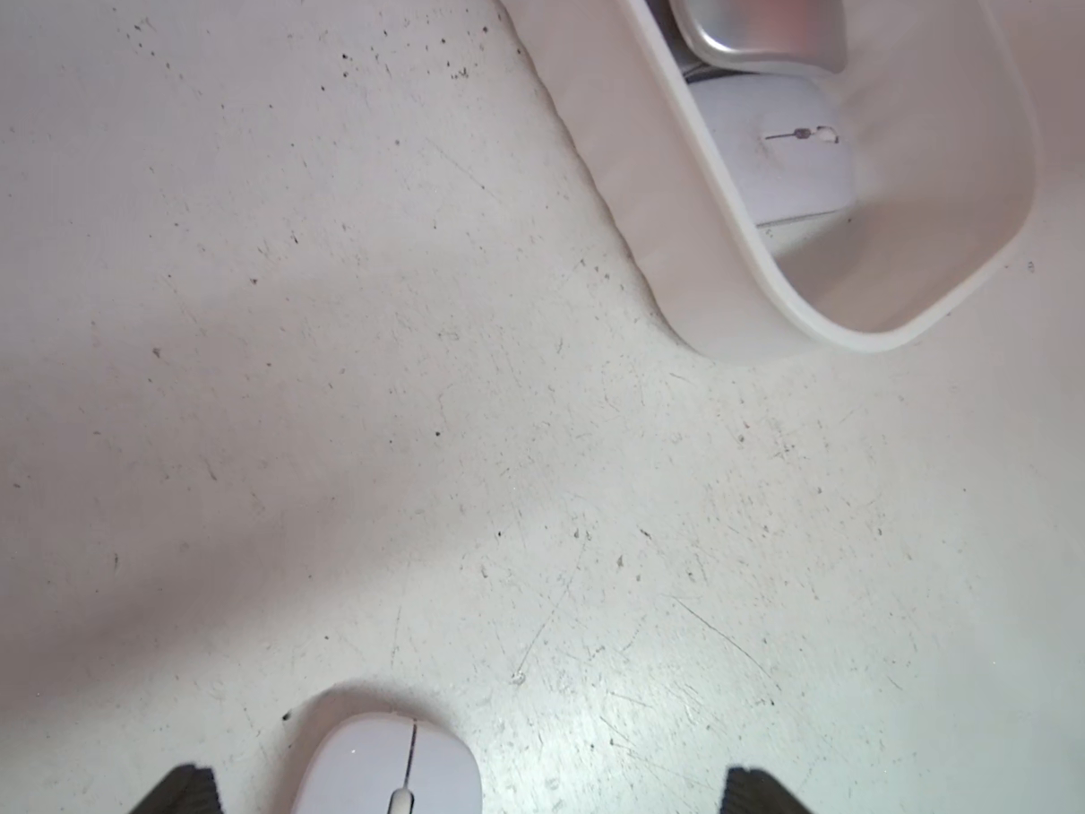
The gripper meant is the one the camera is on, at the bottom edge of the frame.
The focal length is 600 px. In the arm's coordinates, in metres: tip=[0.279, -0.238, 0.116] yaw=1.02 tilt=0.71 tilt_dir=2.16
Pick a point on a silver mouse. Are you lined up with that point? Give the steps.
Silver mouse: at (754, 10)
Spot straight below the gripper: (381, 685)
Gap right in the image ≈ 0.122 m
Gap up in the image ≈ 0.220 m
Image right, in the arm's axes = (cos(yaw), sin(yaw)) = (cos(1.02), sin(1.02)) = (0.523, 0.852)
Image up, in the arm's axes = (-sin(yaw), cos(yaw)) = (-0.852, 0.523)
Move = gap right × image right + gap up × image up = 0.122 × (0.523, 0.852) + 0.220 × (-0.852, 0.523) = (-0.124, 0.219) m
New position = tip + move = (0.279, -0.238) + (-0.124, 0.219) = (0.155, -0.019) m
Distance to move = √((-0.124)² + 0.219²) = 0.252 m
Lined up (within 0.02 m)? 0.252 ≥ 0.02, so no
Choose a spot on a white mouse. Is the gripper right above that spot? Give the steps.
White mouse: at (781, 158)
Spot straight below the gripper: (381, 685)
Gap right in the image ≈ 0.148 m
Gap up in the image ≈ 0.184 m
Image right, in the arm's axes = (cos(yaw), sin(yaw)) = (cos(1.02), sin(1.02)) = (0.523, 0.852)
Image up, in the arm's axes = (-sin(yaw), cos(yaw)) = (-0.852, 0.523)
Move = gap right × image right + gap up × image up = 0.148 × (0.523, 0.852) + 0.184 × (-0.852, 0.523) = (-0.079, 0.222) m
New position = tip + move = (0.279, -0.238) + (-0.079, 0.222) = (0.200, -0.016) m
Distance to move = √((-0.079)² + 0.222²) = 0.236 m
Lined up (within 0.02 m)? 0.236 ≥ 0.02, so no
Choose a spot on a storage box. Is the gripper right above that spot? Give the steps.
Storage box: at (669, 214)
Spot straight below the gripper: (381, 685)
Gap right in the image ≈ 0.087 m
Gap up in the image ≈ 0.145 m
Image right, in the arm's axes = (cos(yaw), sin(yaw)) = (cos(1.02), sin(1.02)) = (0.523, 0.852)
Image up, in the arm's axes = (-sin(yaw), cos(yaw)) = (-0.852, 0.523)
Move = gap right × image right + gap up × image up = 0.087 × (0.523, 0.852) + 0.145 × (-0.852, 0.523) = (-0.078, 0.150) m
New position = tip + move = (0.279, -0.238) + (-0.078, 0.150) = (0.201, -0.088) m
Distance to move = √((-0.078)² + 0.150²) = 0.169 m
Lined up (within 0.02 m)? 0.169 ≥ 0.02, so no
